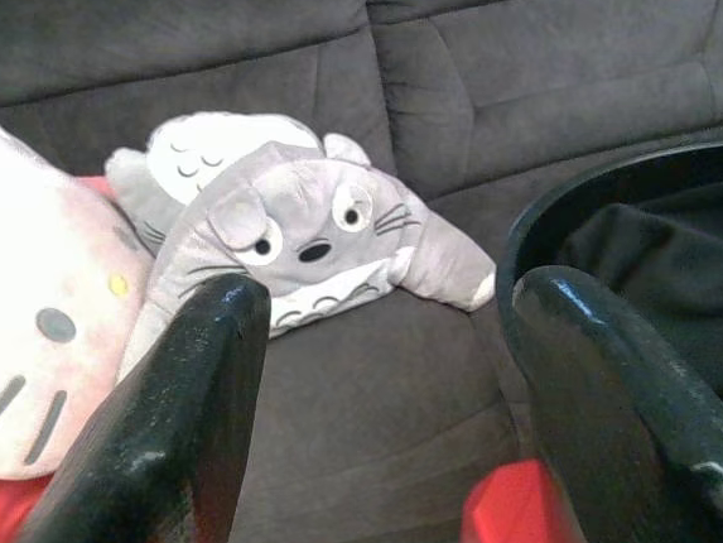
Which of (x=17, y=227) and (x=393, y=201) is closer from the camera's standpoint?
(x=17, y=227)

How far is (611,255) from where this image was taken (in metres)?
0.338

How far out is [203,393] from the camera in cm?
6.3

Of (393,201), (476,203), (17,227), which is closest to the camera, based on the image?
(17,227)

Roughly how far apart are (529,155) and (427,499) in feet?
1.940

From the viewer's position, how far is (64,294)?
53.3cm

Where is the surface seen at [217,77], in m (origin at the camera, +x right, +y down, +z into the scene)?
(-0.242, -0.326, 0.852)

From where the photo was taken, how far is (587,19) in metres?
0.857

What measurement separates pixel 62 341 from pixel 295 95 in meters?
0.539

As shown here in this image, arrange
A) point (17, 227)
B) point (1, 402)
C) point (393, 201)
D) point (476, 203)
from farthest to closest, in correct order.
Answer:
point (476, 203) > point (393, 201) > point (17, 227) > point (1, 402)

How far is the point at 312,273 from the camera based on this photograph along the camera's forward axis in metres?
0.600

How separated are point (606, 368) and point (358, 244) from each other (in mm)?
552

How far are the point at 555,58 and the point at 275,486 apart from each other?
79.0 centimetres

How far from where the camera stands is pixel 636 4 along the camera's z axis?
2.817 feet

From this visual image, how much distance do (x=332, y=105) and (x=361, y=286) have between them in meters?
0.383

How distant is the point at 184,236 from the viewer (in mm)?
576

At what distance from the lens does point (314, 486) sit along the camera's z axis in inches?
22.48

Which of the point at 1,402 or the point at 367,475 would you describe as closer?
the point at 1,402

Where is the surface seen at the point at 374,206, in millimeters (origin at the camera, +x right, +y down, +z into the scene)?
(15, -80, 625)

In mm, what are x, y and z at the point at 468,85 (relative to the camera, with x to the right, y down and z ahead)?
(183, -319, 871)

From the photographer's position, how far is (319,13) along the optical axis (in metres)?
0.846

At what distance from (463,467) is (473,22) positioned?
71.1 cm
